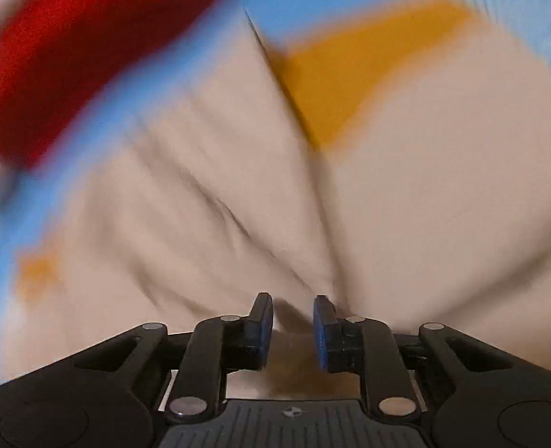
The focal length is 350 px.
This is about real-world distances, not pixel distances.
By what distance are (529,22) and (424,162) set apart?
0.22m

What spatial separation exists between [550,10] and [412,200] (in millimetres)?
283

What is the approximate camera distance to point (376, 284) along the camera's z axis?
18.6cm

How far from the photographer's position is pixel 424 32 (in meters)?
0.26

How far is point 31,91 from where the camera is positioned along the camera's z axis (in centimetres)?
54.2

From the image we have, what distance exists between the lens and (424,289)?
172mm

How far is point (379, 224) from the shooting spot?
0.670 ft

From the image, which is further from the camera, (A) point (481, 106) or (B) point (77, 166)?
(B) point (77, 166)

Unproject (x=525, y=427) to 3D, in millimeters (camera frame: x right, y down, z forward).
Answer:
(43, 36, 42)

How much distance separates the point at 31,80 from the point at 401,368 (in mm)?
743

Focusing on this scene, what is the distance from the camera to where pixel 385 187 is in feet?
0.70

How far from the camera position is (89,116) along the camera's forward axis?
64.8 cm

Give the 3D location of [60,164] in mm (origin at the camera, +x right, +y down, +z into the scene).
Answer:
(-459, -124, 648)

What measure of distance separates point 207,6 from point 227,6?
0.153ft

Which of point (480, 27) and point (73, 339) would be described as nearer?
point (480, 27)

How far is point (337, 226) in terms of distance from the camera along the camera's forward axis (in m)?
0.22

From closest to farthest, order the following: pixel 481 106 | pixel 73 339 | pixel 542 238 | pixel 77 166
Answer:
pixel 542 238 → pixel 481 106 → pixel 73 339 → pixel 77 166

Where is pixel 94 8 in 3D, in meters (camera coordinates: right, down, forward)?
(-0.321, -0.370, 0.474)

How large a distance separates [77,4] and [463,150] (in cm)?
63.0

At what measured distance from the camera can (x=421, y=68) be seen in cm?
24.6

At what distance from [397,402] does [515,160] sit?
180 millimetres

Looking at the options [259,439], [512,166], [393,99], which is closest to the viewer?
[259,439]

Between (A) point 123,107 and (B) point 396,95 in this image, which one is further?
(A) point 123,107
